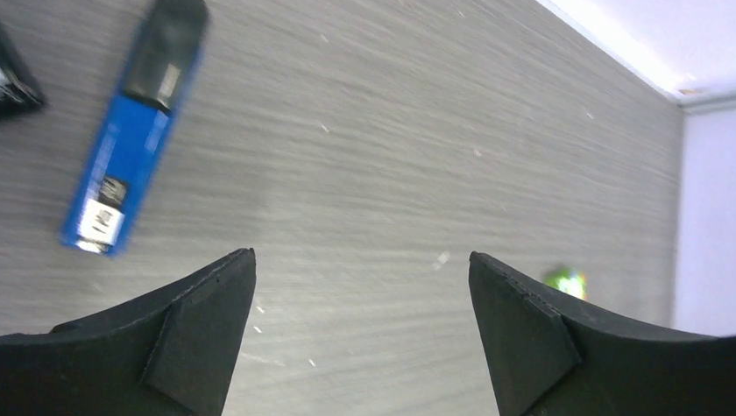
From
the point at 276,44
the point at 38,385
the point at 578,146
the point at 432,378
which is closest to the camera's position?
the point at 38,385

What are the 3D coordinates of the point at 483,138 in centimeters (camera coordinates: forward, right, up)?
(41.5, 12.6, 7.6)

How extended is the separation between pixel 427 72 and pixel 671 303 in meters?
0.75

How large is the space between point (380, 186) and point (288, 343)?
5.93 inches

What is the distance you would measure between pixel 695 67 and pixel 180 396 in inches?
34.46

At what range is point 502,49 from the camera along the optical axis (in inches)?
16.97

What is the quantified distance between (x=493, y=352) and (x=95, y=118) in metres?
0.24

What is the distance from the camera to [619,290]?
2.017 feet

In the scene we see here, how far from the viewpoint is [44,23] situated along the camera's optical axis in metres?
0.20

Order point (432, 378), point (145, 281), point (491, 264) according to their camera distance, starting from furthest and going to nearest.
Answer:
1. point (432, 378)
2. point (145, 281)
3. point (491, 264)

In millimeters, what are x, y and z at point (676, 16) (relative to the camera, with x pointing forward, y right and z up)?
(517, 423, 263)

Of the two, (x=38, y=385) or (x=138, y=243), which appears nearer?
(x=38, y=385)

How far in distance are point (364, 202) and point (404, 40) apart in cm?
15.6

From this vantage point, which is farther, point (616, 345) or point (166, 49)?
point (166, 49)

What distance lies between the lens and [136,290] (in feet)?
0.76

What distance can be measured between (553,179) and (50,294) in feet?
1.69

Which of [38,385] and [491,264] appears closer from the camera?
[38,385]

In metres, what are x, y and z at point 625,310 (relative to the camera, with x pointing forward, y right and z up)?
(0.628, 0.430, -0.172)

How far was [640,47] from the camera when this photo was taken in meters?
0.60

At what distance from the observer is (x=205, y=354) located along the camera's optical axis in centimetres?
10.1

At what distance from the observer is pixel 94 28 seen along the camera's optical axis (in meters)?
0.22

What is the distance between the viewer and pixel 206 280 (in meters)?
0.10

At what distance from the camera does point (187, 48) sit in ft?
0.62
